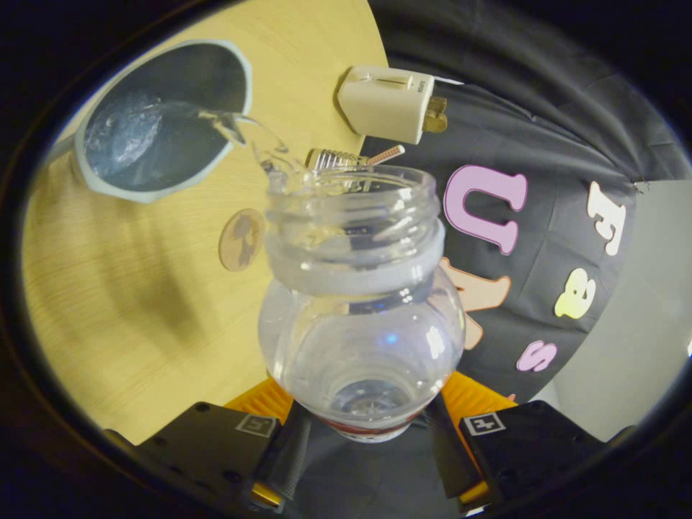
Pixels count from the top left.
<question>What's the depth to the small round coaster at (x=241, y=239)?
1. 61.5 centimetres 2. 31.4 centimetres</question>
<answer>2.</answer>
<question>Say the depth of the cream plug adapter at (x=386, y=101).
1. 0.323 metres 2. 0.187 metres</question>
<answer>1.</answer>
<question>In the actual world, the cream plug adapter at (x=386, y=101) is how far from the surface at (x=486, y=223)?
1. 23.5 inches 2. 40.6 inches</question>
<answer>1.</answer>
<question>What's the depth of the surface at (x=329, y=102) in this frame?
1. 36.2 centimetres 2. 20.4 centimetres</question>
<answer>1.</answer>
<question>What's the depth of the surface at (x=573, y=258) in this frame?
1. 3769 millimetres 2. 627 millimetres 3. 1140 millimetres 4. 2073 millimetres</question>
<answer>2.</answer>
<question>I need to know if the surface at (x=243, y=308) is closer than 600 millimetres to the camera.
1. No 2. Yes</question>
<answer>2.</answer>
